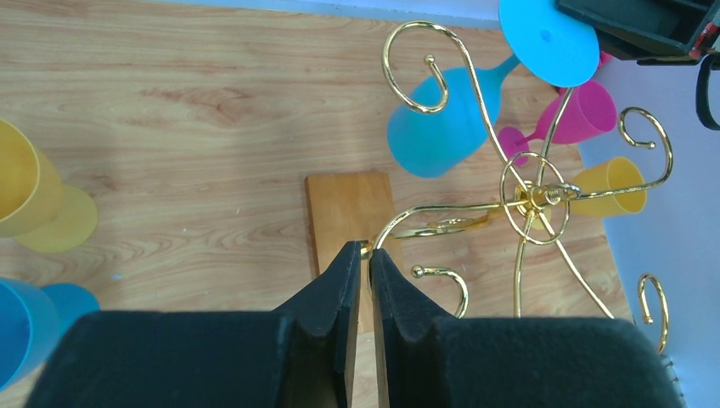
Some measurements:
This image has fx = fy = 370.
Question: Should the end effector go left or right so it's aligned with the yellow goblet seen at (x=48, y=210)?
Answer: Left

Question: 8 in forward along the gripper axis — would that still leave it short of the yellow goblet seen at (x=48, y=210)?
Answer: No

